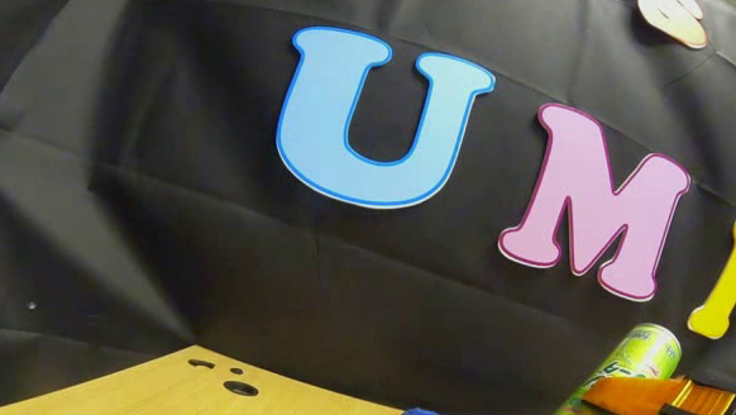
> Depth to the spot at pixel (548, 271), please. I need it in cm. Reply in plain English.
In camera coordinates, the spot at pixel (548, 271) has a depth of 63.1 cm.
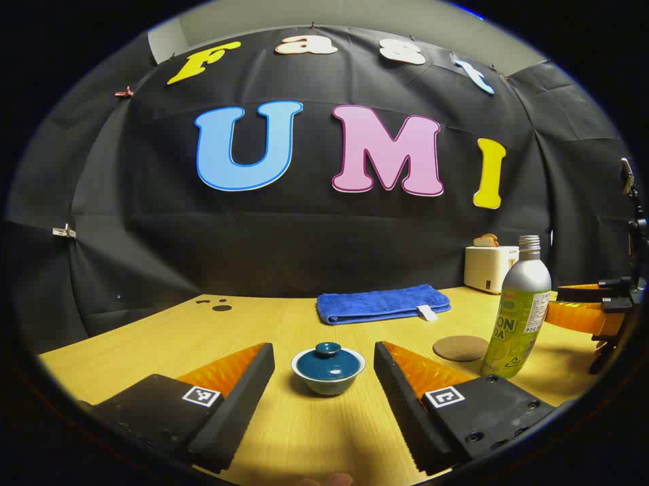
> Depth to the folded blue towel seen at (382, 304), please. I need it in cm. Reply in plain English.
In camera coordinates, the folded blue towel seen at (382, 304) has a depth of 48.4 cm.
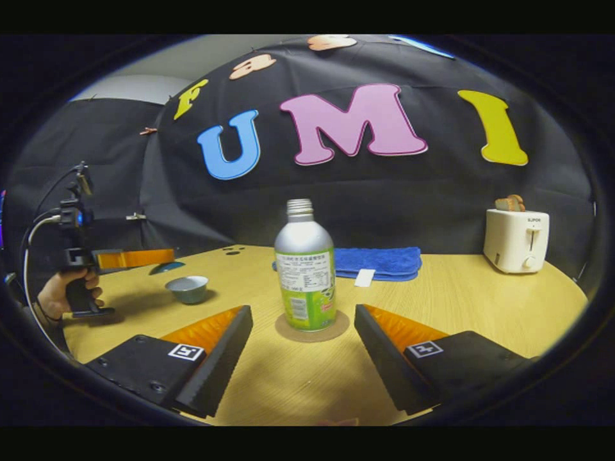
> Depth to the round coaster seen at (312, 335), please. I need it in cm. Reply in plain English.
In camera coordinates, the round coaster seen at (312, 335) has a depth of 22.1 cm.
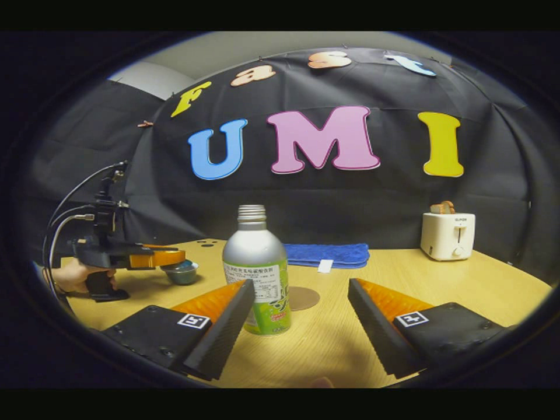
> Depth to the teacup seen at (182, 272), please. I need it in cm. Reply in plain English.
In camera coordinates, the teacup seen at (182, 272) has a depth of 31.7 cm.
